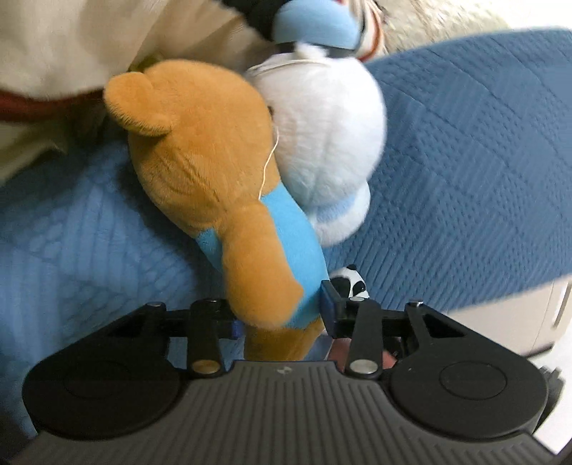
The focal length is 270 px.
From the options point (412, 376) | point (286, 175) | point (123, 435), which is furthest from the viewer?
point (286, 175)

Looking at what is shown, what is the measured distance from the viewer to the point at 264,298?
10.9 cm

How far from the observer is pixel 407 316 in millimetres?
90

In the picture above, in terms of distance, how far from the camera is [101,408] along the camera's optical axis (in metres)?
0.039

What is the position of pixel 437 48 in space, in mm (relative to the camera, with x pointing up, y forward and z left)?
(197, 203, -159)

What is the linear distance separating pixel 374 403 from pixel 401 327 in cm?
4.9

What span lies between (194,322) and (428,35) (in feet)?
3.480

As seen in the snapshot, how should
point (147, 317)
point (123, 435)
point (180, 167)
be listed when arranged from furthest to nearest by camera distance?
point (180, 167) → point (147, 317) → point (123, 435)

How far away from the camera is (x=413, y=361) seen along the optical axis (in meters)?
0.060

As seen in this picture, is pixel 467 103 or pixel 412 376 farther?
pixel 467 103

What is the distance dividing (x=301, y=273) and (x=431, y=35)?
1011 mm

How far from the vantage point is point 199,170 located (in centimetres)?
12.2

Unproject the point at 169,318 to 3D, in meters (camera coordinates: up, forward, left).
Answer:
(-0.032, 0.091, 0.045)

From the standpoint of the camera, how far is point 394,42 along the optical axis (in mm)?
723

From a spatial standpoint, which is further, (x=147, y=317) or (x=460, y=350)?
(x=147, y=317)

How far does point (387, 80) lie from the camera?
0.237m

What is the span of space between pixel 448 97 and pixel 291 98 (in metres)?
0.190

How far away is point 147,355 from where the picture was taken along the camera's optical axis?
0.061 meters

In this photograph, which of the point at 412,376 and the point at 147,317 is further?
the point at 147,317

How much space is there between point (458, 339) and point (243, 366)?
6.4 centimetres

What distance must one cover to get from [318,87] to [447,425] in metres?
0.173

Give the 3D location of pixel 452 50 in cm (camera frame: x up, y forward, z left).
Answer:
(19.2, 19.4, -17.3)

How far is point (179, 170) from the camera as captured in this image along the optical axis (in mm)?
123
